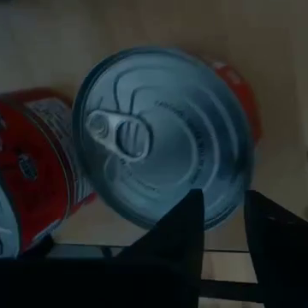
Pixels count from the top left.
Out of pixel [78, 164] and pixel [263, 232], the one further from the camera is pixel [78, 164].
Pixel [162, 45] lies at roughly 137 mm from the camera.
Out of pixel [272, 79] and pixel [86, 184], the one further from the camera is pixel [272, 79].
